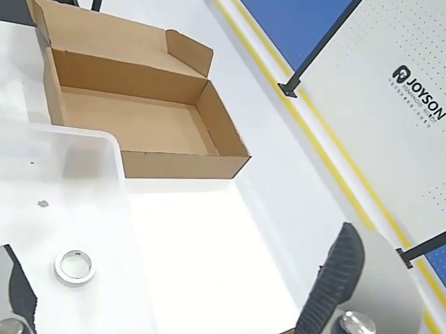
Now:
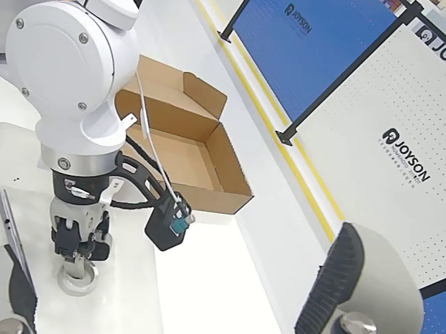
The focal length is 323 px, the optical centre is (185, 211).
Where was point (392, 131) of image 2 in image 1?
[402, 69]
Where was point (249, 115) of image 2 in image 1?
[248, 69]
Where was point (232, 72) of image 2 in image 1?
[226, 25]
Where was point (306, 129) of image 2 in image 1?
[310, 77]
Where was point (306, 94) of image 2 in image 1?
[307, 38]
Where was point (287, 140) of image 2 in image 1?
[291, 92]
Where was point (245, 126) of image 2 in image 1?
[244, 82]
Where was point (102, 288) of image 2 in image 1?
[97, 276]
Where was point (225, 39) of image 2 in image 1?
out of view
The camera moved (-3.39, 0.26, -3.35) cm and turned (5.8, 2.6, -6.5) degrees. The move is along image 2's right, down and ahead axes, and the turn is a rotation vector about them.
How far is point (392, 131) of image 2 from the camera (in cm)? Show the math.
In image 1: (402, 69)
Lens distortion: too large to triangulate
Estimated depth ≈ 179.8 cm
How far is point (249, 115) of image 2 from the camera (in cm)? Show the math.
In image 1: (248, 69)
Lens distortion: small
With the camera's turn undone = (248, 69) rotated by (-5.8, -2.6, 6.5) degrees = (244, 114)
Parallax in x = 244 - 249 = -5 px, too small to triangulate
Estimated depth ≈ 236.7 cm
